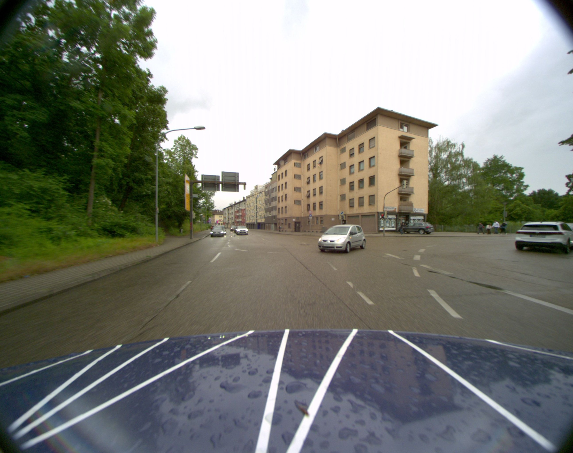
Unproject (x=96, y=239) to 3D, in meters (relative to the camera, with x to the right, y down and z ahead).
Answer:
(-11.84, 0.69, 12.47)

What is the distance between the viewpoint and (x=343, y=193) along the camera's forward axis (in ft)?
119

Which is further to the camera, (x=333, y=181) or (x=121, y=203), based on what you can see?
(x=333, y=181)

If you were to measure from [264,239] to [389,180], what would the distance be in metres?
20.9

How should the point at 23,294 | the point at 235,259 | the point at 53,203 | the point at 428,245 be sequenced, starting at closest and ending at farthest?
the point at 23,294 < the point at 235,259 < the point at 53,203 < the point at 428,245

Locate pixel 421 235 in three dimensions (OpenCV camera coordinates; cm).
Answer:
(1805, 88, 2703)

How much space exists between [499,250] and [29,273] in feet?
72.8

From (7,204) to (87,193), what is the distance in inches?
264

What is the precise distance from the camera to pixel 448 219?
41.4 m

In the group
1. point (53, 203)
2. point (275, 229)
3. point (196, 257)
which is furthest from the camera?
point (275, 229)

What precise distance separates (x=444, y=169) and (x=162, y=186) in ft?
168

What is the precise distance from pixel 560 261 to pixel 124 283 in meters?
18.3

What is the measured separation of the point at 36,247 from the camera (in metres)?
8.59

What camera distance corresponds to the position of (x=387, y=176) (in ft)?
97.2

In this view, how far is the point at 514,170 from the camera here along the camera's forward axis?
75624mm

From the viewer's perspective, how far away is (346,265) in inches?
330

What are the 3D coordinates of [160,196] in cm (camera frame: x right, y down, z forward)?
(-1316, -334, 2085)

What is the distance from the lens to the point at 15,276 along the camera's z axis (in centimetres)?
560

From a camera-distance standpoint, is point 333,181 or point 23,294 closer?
point 23,294

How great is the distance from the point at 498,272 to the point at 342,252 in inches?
232

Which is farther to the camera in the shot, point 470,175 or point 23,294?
point 470,175

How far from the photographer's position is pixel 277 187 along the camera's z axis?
5666 cm

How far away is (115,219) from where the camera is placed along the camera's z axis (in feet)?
46.4
